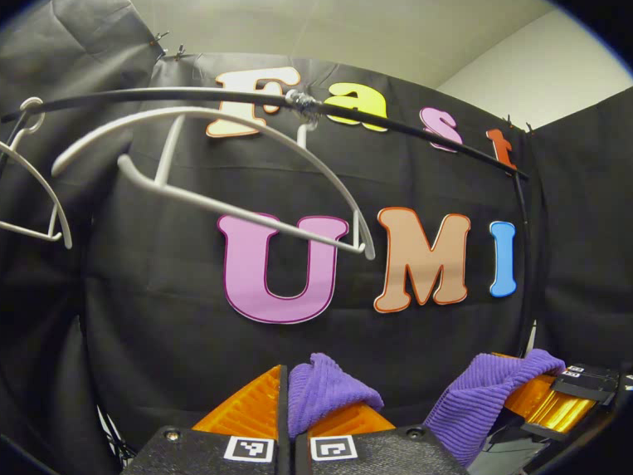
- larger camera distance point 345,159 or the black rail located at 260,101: point 345,159
